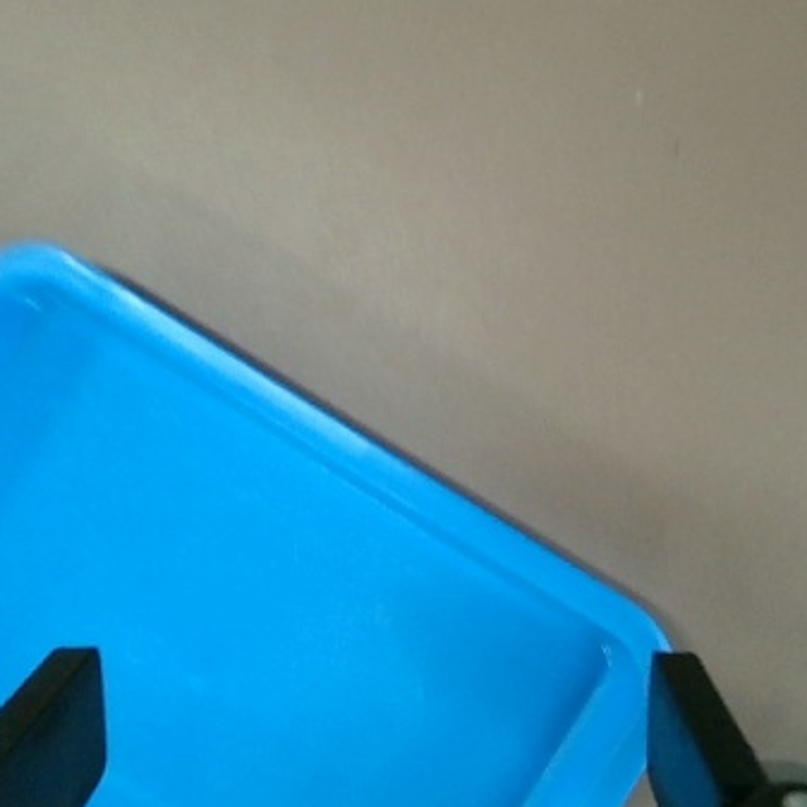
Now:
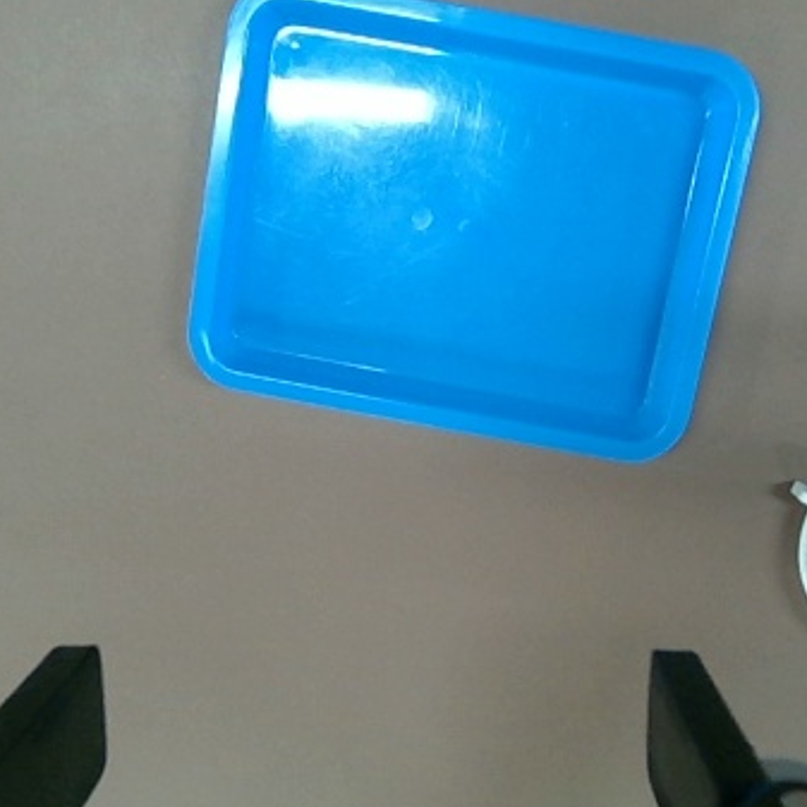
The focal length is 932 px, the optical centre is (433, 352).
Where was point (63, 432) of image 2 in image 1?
out of view
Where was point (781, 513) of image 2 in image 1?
out of view
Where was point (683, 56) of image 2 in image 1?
[584, 594]
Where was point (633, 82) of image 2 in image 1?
[509, 585]
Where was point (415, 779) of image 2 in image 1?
out of view
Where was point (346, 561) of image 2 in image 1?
out of view
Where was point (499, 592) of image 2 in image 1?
out of view
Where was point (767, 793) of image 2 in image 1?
on the gripper
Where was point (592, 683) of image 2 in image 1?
out of view
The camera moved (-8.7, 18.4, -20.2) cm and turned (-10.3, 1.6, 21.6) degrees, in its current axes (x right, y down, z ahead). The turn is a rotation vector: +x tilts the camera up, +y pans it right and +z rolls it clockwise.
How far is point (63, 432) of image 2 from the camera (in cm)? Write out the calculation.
Match in image 1: out of view, so can't triangulate
Estimated depth ≈ 65.7 cm
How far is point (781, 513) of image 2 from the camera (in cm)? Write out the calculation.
Match in image 1: out of view, so can't triangulate
Estimated depth ≈ 64.2 cm
